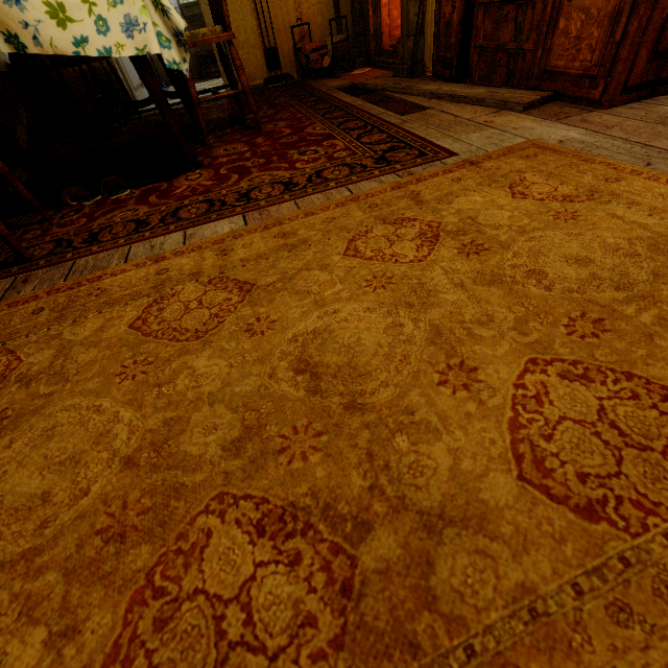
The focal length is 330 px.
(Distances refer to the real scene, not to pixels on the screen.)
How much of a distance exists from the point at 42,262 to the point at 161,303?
80 cm

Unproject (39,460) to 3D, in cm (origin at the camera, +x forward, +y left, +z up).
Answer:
(70, 62, -27)

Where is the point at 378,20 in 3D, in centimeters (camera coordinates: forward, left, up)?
(374, -50, 351)

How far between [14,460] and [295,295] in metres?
0.73

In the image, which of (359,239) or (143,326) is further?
(359,239)

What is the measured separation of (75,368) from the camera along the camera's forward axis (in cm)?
89

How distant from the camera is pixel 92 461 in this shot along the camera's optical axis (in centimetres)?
68

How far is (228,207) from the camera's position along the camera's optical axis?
5.04ft

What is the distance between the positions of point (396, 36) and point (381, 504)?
5.04m

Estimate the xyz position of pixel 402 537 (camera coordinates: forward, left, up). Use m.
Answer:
(0.51, -0.10, -0.31)

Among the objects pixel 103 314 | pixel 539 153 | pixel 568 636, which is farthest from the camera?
pixel 539 153

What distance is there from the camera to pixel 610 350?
2.25 ft

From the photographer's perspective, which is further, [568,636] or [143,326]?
[143,326]

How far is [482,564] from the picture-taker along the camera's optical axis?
1.54ft

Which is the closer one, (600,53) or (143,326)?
(143,326)

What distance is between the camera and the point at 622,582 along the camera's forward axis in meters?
0.43

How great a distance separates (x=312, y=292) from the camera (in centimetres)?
97

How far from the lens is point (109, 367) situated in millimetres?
871

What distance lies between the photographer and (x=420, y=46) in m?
3.06

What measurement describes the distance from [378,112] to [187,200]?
5.24ft

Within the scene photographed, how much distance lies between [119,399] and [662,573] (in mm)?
1010

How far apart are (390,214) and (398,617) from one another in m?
1.16

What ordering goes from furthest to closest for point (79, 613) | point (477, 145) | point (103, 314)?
point (477, 145) > point (103, 314) > point (79, 613)
